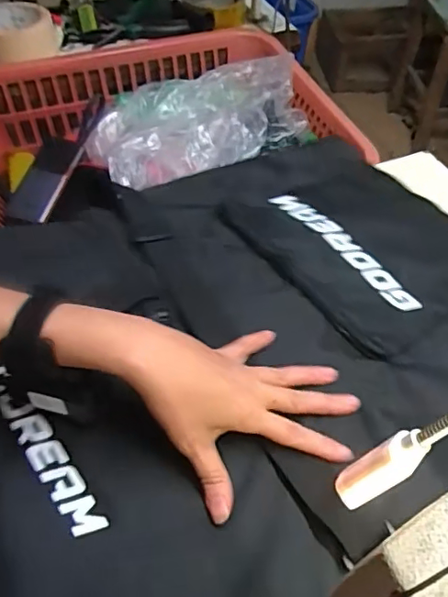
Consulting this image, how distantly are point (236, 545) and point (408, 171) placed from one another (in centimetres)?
43.4

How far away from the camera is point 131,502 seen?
371 mm

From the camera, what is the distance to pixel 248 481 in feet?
1.228

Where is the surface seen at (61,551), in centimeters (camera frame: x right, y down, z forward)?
(-10.2, 16.2, 36.0)

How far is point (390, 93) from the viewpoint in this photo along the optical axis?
1985 millimetres

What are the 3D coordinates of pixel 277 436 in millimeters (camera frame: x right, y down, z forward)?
(37, 95, 378)

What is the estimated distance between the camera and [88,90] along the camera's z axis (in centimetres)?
80.0

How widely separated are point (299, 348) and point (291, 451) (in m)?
0.092

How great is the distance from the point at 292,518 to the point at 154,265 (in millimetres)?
252

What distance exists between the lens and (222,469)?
0.373 meters

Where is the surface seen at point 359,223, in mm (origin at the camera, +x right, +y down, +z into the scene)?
(134, -74, 537)

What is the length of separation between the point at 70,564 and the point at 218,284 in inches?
9.51

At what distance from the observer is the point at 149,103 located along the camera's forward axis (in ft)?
2.479

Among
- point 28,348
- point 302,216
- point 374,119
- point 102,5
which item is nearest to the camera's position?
point 28,348

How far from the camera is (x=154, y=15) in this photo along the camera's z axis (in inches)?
33.22

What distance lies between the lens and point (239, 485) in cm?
37.4

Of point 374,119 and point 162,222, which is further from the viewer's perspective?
point 374,119

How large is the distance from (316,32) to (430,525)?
6.947ft

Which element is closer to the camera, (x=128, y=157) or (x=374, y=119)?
(x=128, y=157)

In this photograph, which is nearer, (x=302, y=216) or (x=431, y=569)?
(x=431, y=569)

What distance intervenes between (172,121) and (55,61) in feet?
0.596

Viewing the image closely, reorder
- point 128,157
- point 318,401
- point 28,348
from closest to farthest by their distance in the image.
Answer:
point 28,348 → point 318,401 → point 128,157

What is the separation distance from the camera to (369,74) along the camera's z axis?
203.9cm
